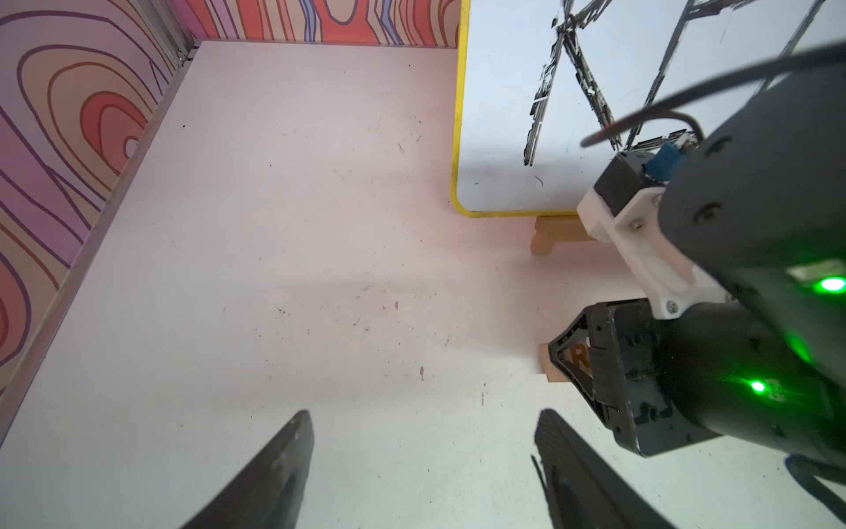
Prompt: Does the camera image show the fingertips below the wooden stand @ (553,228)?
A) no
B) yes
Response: B

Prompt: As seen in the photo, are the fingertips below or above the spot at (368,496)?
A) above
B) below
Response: A

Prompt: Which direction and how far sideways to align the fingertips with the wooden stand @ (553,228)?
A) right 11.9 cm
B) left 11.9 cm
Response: A

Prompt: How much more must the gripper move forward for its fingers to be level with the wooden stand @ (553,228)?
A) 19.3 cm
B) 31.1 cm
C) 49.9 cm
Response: A

